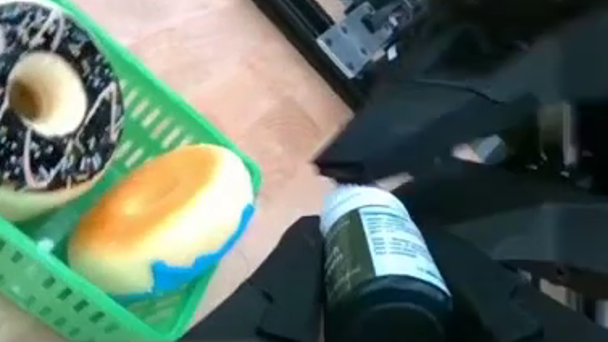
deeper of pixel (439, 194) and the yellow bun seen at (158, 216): The yellow bun seen at (158, 216).
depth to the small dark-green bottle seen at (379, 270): 3 inches.
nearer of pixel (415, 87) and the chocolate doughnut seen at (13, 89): Pixel (415, 87).
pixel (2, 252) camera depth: 7 inches.
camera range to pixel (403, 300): 3 inches.
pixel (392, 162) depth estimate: 4 inches.
